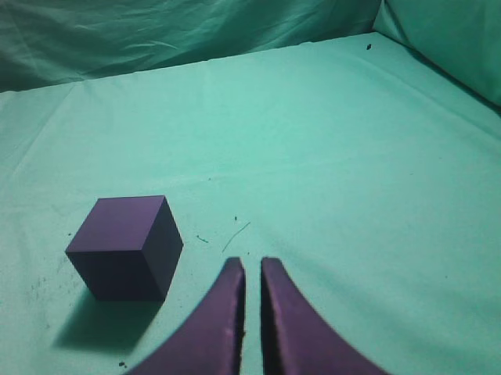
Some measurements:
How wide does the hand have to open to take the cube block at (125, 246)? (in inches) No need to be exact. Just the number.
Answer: 3
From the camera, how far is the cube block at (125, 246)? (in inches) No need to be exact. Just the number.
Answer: 10
